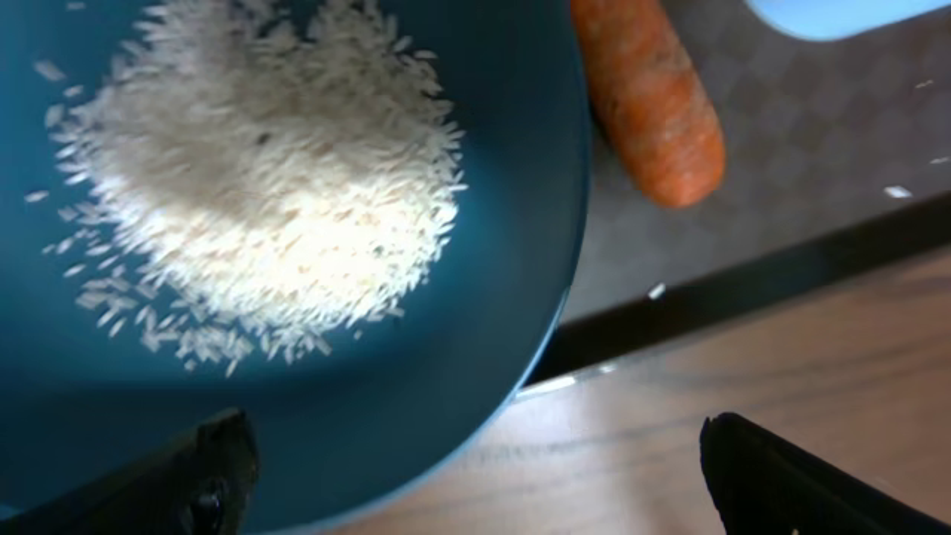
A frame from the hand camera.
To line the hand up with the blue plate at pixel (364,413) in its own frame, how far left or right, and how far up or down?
37 mm to the left and 40 mm down
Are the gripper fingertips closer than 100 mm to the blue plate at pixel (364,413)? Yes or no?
yes
